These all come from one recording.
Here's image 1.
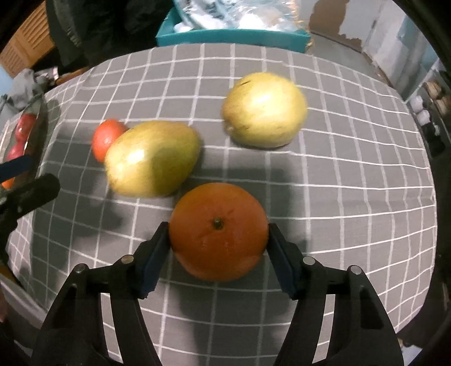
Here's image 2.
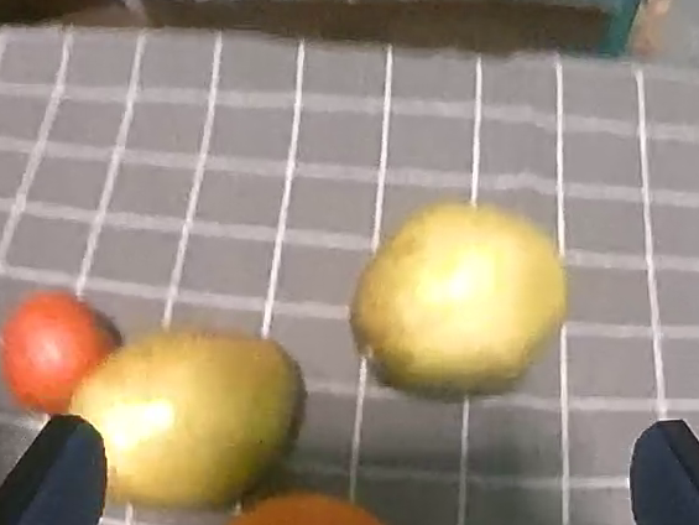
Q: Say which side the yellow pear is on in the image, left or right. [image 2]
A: Right
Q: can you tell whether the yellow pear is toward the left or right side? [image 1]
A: Left
